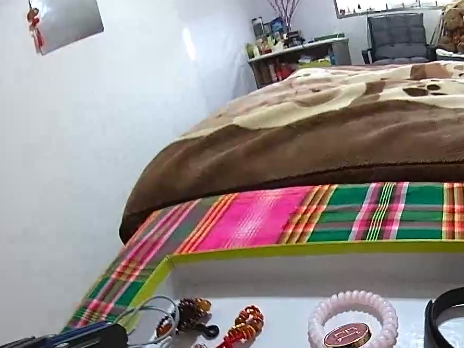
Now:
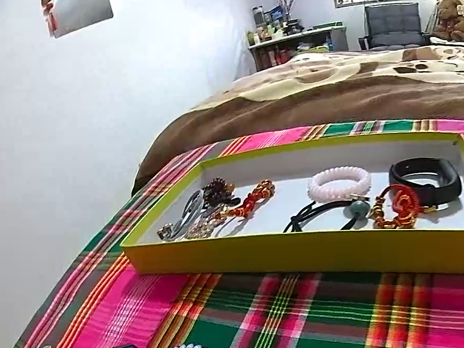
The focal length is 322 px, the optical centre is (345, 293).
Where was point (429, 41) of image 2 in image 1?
[435, 54]
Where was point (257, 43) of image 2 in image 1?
[256, 55]
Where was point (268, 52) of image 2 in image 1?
[268, 66]
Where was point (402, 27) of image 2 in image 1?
[407, 39]
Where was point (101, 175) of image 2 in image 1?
[92, 201]
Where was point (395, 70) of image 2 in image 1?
[405, 91]
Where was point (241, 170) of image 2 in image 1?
[219, 273]
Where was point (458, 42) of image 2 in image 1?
out of view
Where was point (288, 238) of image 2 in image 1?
out of view
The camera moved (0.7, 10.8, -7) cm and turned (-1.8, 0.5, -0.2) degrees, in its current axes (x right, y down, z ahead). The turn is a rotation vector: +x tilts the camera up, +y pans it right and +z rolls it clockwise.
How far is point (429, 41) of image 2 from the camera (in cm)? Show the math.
Match in image 1: (435, 54)
Lens distortion: too large to triangulate
Estimated depth ≈ 185.9 cm
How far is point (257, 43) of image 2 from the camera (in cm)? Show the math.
Match in image 1: (256, 55)
Lens distortion: too large to triangulate
Estimated depth ≈ 202.1 cm
